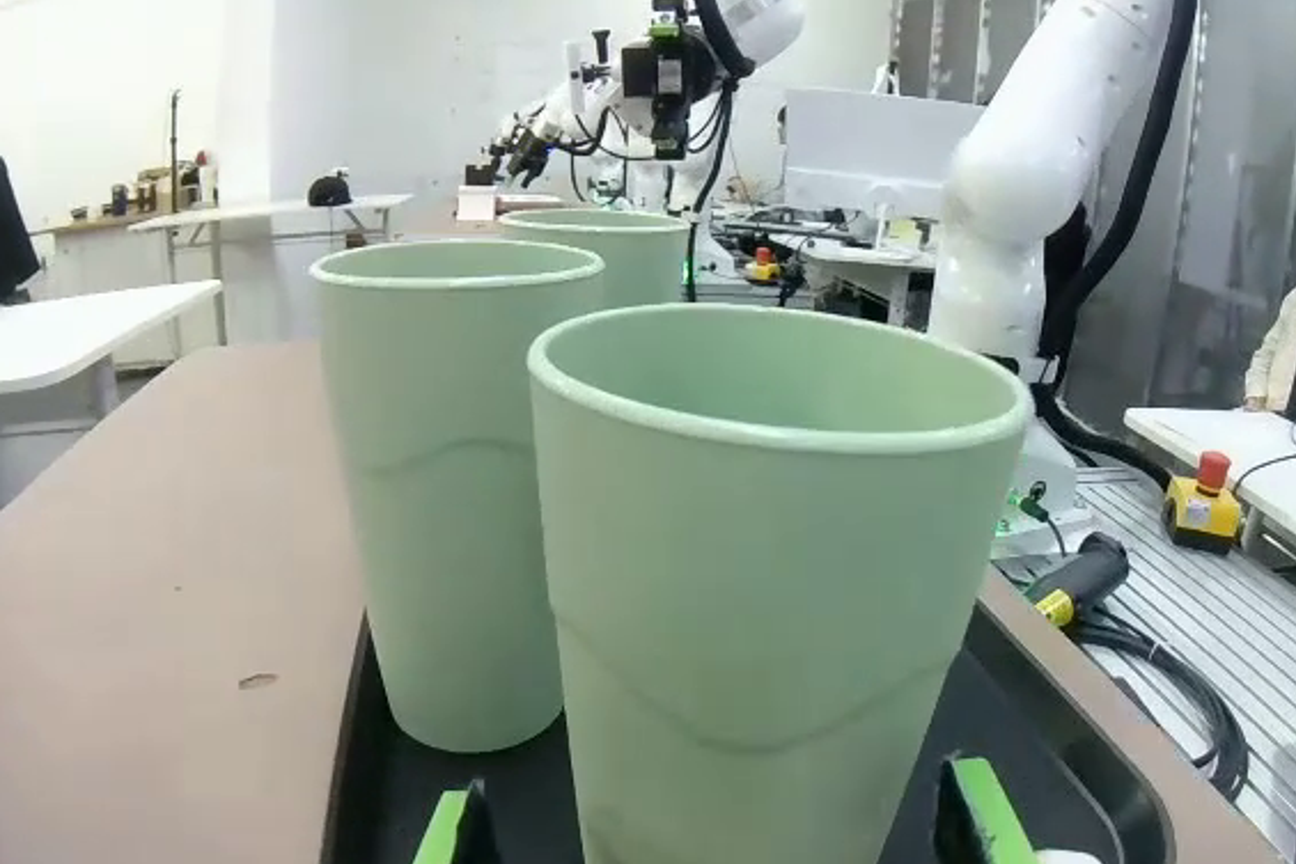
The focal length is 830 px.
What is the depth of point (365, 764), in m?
0.24
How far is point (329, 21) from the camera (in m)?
3.55
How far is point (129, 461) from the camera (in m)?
0.46
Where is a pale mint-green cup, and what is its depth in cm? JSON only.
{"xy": [776, 482], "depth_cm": 10.4}
